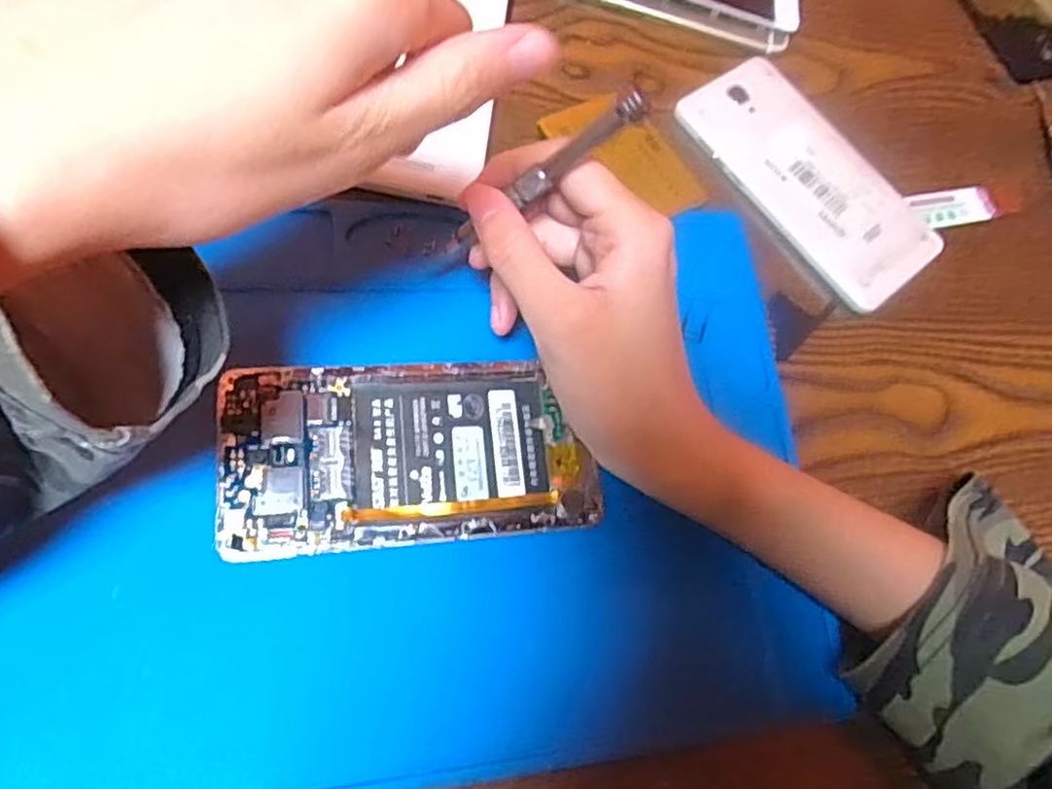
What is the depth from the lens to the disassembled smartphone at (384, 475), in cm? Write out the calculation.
Edge pixels: (215, 484), (599, 477)
Actual size across the view ~ 14.7 cm
Size in the image = sqrt((599 - 215)**2 + (484 - 477)**2) = 384 px
Focal length ~ 700 px
Depth = focal length * actual size / size in the image = 700 * 14.7 / 384 = 26.8 cm
